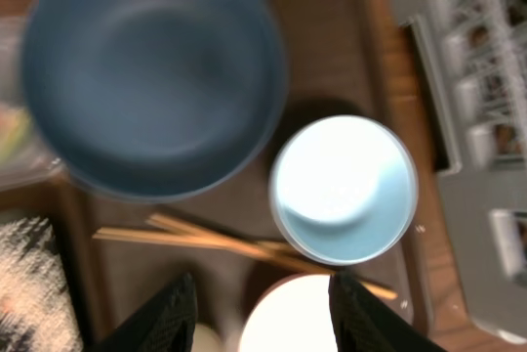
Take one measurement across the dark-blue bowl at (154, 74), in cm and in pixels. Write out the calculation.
True size ≈ 19.6 cm
Edges: (26, 101), (284, 101)
Size in pixels = 284 − 26 = 258 px
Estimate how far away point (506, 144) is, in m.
0.246
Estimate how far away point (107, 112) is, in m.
0.284
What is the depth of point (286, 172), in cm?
28.5
